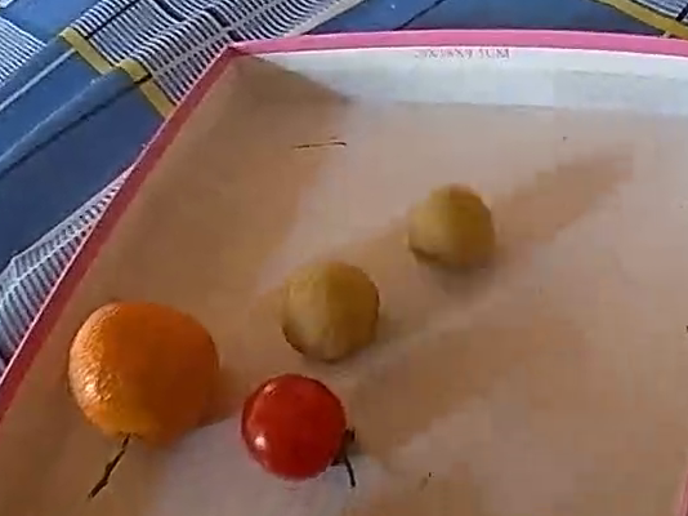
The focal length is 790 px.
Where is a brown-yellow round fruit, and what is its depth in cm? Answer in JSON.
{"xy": [333, 298], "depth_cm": 20.8}
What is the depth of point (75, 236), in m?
0.270
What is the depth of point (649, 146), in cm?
23.8
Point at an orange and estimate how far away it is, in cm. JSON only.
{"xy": [146, 363], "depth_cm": 19.6}
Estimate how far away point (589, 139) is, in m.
0.247
